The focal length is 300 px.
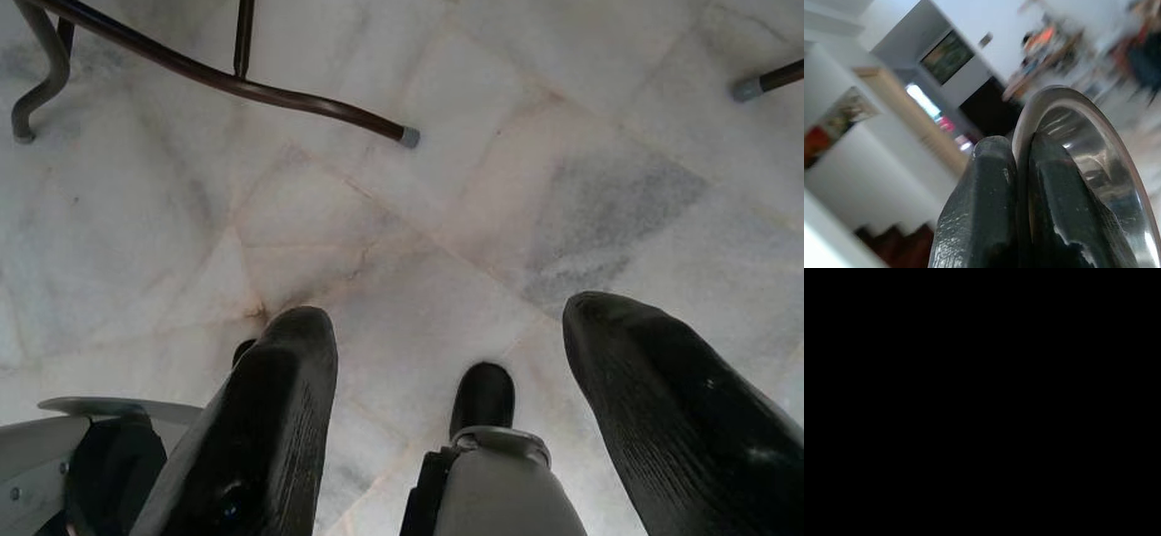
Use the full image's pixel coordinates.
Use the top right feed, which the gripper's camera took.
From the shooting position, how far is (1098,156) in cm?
17.0

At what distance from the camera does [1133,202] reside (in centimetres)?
16.2

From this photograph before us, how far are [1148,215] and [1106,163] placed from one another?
0.113 feet

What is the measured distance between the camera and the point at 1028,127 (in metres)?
0.093

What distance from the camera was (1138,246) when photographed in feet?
0.542

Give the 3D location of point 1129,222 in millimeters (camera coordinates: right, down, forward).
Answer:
(83, 50, 166)

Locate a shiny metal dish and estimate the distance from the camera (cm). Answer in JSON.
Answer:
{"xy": [1105, 171], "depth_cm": 17.2}

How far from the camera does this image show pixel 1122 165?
0.545ft

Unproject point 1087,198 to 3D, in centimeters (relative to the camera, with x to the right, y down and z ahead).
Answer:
(2.3, 1.4, 6.5)

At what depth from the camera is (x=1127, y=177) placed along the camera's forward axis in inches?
6.51

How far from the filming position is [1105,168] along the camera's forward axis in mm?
171

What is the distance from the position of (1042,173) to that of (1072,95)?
3.10 inches

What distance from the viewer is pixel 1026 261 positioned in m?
0.069
